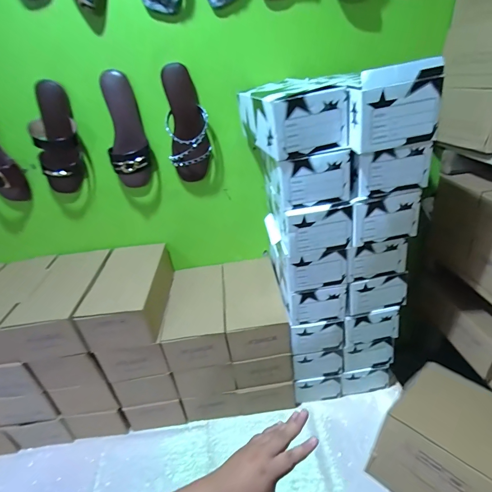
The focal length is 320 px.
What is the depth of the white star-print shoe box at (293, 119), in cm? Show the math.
Endpoints: (240, 119), (348, 119)
Actual span ≈ 20.3 cm
Apparent span = 348 - 240 = 108 px
Distance from the camera = focal length * actual span / apparent span = 320 * 20.3 / 108 = 60.1 cm
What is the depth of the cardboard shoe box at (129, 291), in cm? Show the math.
Endpoints: (122, 247), (122, 348)
Actual span ≈ 24.0 cm
Apparent span = 348 - 247 = 101 px
Distance from the camera = focal length * actual span / apparent span = 320 * 24.0 / 101 = 76.0 cm
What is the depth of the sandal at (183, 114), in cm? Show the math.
Endpoints: (178, 62), (195, 182)
Actual span ≈ 26.7 cm
Apparent span = sqrt((195 - 178)^2 + (182 - 62)^2) = 121 px
Distance from the camera = focal length * actual span / apparent span = 320 * 26.7 / 121 = 70.6 cm
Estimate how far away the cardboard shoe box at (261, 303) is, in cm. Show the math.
Endpoints: (246, 260), (262, 357)
Actual span ≈ 25.5 cm
Apparent span = sqrt((262 - 246)^2 + (357 - 260)^2) = 98 px
Distance from the camera = focal length * actual span / apparent span = 320 * 25.5 / 98 = 83.3 cm
